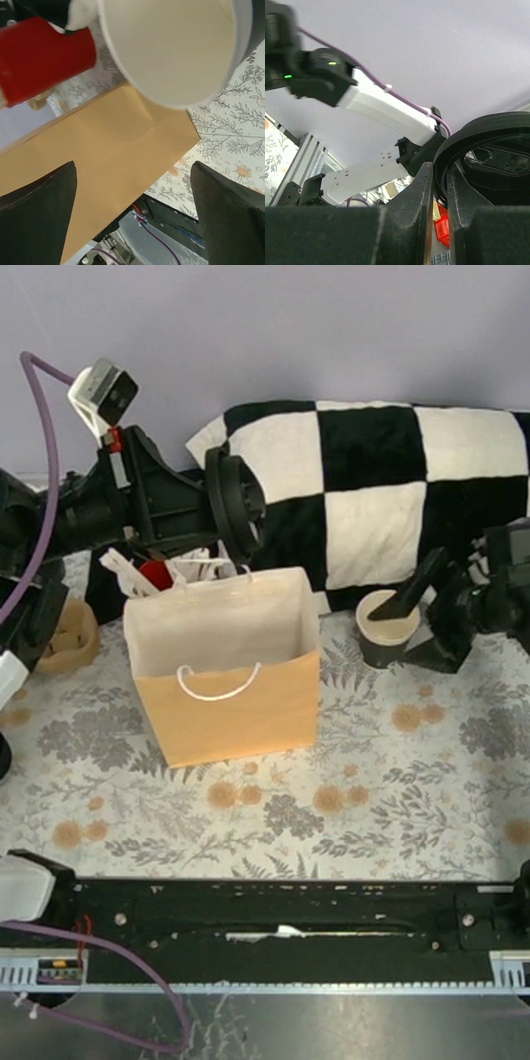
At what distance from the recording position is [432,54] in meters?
0.77

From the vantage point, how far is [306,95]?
1.392 ft

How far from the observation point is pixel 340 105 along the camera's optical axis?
0.45 meters

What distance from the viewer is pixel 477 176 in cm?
14.9

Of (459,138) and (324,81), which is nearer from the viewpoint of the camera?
(459,138)

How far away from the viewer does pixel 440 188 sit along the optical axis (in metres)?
0.14

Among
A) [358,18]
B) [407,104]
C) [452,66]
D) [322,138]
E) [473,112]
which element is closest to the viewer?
[407,104]

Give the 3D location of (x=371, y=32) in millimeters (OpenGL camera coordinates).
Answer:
(-67, 275, -746)

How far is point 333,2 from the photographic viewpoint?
71.2 centimetres

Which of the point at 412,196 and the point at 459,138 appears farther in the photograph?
the point at 459,138

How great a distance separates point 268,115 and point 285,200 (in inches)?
11.11

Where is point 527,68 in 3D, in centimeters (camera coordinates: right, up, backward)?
(41.4, 20.6, -78.6)

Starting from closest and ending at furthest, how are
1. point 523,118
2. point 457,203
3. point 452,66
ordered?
point 457,203 < point 523,118 < point 452,66

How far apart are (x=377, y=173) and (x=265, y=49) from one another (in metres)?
0.31

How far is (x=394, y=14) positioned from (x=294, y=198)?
1.789 ft

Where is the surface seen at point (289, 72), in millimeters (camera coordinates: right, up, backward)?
(-151, 86, -409)

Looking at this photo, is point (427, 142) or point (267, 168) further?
point (267, 168)

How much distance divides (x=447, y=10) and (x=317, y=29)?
0.35m

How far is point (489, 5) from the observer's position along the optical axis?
682mm

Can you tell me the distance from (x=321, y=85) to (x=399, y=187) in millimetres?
840

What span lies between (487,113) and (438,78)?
8.81 inches

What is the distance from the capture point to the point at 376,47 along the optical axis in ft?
2.52

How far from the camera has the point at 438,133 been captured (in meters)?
0.50
